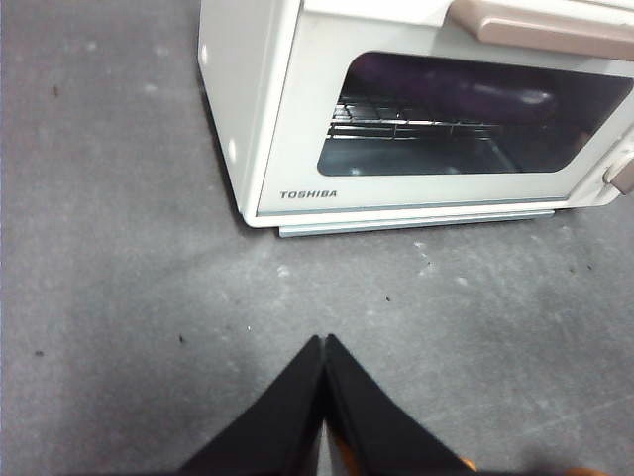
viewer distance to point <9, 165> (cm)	32.2
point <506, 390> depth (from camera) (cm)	31.0
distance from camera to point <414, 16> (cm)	21.7
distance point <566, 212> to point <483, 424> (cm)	27.7
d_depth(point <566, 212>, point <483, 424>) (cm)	18.2
